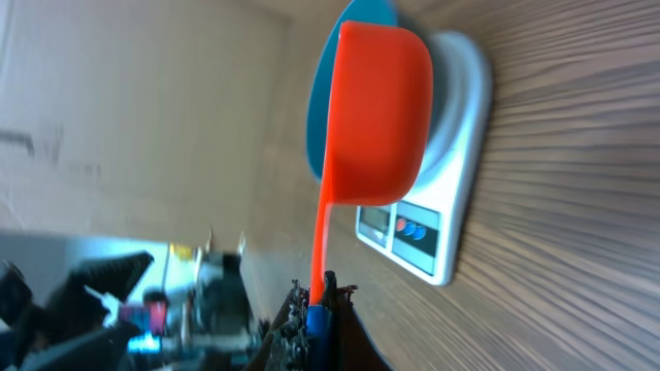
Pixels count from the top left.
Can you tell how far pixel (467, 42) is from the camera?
28.1cm.
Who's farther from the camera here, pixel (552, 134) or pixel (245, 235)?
Pixel (245, 235).
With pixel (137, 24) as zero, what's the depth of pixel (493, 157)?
-60.6cm.
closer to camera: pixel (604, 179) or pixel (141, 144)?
Pixel (604, 179).
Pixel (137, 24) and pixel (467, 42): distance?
90.2cm.
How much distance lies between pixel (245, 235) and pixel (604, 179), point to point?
99.7cm.
